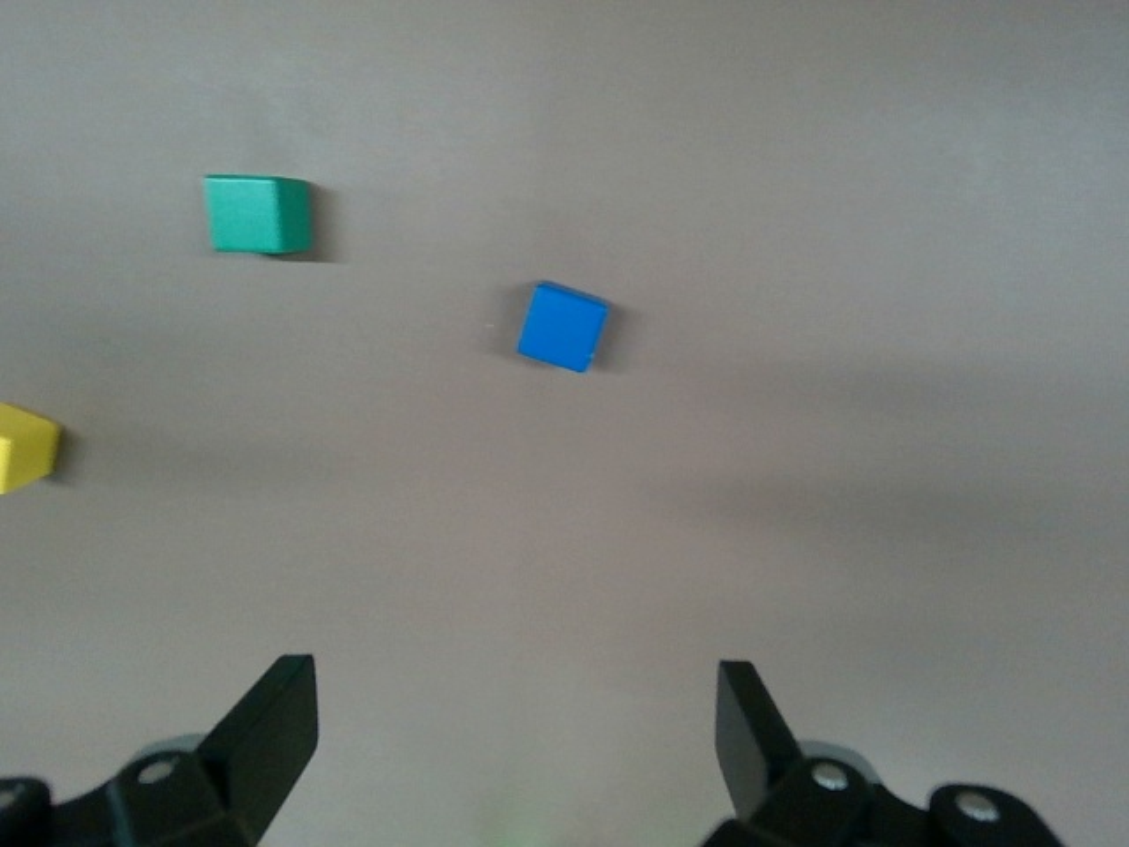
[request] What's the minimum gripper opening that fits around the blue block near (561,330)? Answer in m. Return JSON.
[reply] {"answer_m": 0.051}
